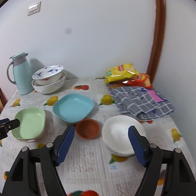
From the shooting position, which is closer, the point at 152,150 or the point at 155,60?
the point at 152,150

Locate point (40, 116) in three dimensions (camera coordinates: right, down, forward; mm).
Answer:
(-225, 66, 303)

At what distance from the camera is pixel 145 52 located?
0.543 metres

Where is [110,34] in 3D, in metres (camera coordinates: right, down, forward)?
(0.069, -0.378, 0.460)

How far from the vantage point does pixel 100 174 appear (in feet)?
0.588

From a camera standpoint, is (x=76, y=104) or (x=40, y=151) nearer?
(x=40, y=151)

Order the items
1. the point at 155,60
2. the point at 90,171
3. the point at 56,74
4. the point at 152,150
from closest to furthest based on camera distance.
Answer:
the point at 152,150 < the point at 90,171 < the point at 56,74 < the point at 155,60

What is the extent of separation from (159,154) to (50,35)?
2.084 ft

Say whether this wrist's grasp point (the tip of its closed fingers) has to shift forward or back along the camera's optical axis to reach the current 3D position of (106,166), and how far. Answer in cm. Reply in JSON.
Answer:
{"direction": "forward", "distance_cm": 7.0}

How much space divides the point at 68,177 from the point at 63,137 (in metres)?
0.185

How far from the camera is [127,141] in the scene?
26.0 centimetres

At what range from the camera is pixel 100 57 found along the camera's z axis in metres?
0.541

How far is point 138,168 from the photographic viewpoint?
18.5 cm

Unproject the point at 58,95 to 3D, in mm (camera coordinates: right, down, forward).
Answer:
(-193, -14, 422)

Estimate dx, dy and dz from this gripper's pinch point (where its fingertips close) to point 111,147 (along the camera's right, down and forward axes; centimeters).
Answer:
(2.4, 6.9, 6.3)

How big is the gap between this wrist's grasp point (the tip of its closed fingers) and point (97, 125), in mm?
152

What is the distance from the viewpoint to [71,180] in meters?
0.158

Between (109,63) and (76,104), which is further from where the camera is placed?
(109,63)

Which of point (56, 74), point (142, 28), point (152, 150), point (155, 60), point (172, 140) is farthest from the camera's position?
point (155, 60)

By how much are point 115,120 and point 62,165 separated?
0.205 metres

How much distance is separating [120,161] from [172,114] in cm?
47.3

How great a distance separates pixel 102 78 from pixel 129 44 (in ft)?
0.967

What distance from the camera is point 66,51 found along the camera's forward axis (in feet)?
1.577

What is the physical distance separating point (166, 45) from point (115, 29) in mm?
350

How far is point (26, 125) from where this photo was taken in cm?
26.3

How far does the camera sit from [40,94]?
43.3 cm

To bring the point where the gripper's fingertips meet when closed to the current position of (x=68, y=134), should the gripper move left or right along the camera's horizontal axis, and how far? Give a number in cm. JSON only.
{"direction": "left", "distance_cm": 3.8}
